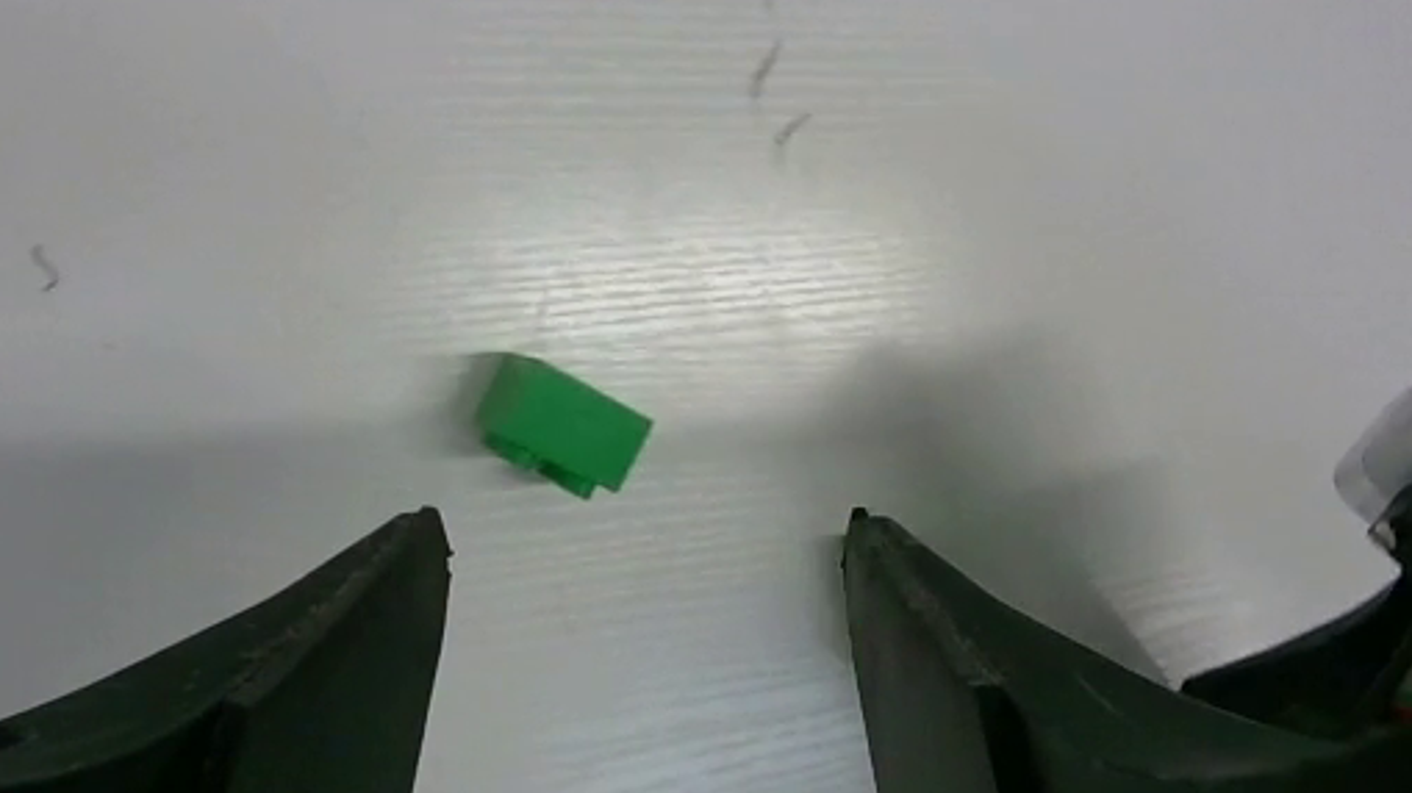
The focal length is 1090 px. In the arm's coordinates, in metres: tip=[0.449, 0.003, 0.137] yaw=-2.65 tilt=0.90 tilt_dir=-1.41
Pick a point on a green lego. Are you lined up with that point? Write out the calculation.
Green lego: pixel (547, 422)
Where the gripper would land, going straight down: (468, 463)
Error right in the image ≈ 0.012 m
Error up in the image ≈ 0.010 m
Image right, in the arm's axes = (cos(yaw), sin(yaw)) = (cos(-2.65), sin(-2.65)) = (-0.882, -0.472)
Image up, in the arm's axes = (-sin(yaw), cos(yaw)) = (0.472, -0.882)
Move = error right × image right + error up × image up = 0.012 × (-0.882, -0.472) + 0.010 × (0.472, -0.882) = (-0.006, -0.014) m
New position = tip + move = (0.449, 0.003) + (-0.006, -0.014) = (0.443, -0.011) m
Distance to move = √((-0.006)² + (-0.014)²) = 0.015 m
Lined up (within 0.02 m)? 0.015 < 0.02, so yes
